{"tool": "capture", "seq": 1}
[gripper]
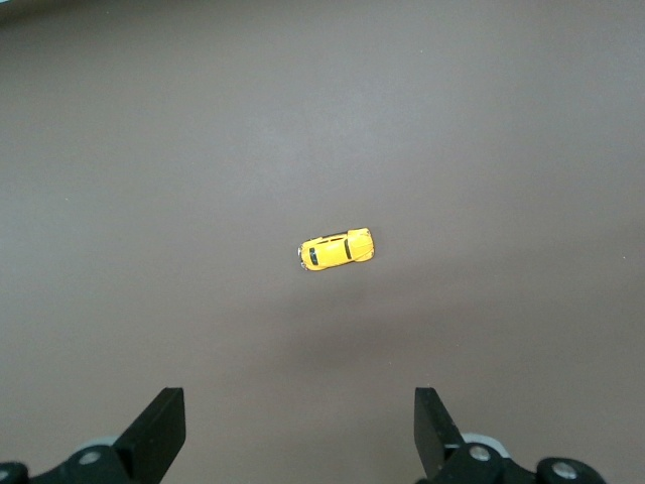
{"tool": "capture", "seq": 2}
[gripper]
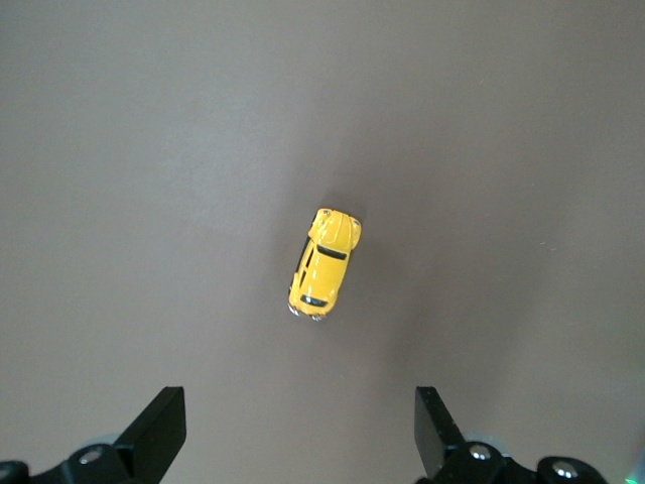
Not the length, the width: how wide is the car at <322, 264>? approx. 46 millimeters
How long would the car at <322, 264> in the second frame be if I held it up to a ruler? approx. 106 millimeters
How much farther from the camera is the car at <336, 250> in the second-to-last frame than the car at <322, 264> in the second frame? 182 millimeters
